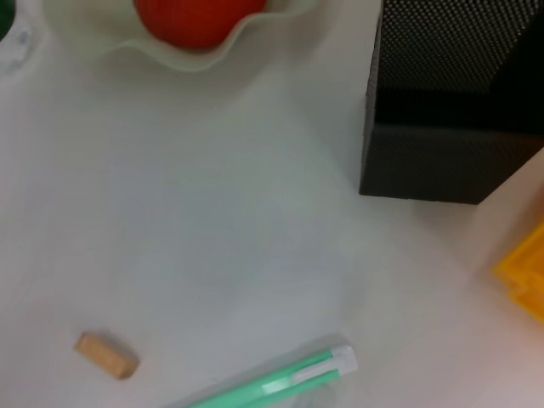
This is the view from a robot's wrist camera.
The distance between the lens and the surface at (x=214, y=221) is 320mm.
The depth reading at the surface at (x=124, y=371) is 284mm.
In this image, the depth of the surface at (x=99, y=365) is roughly 283mm.
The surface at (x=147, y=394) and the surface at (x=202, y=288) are 66mm apart.
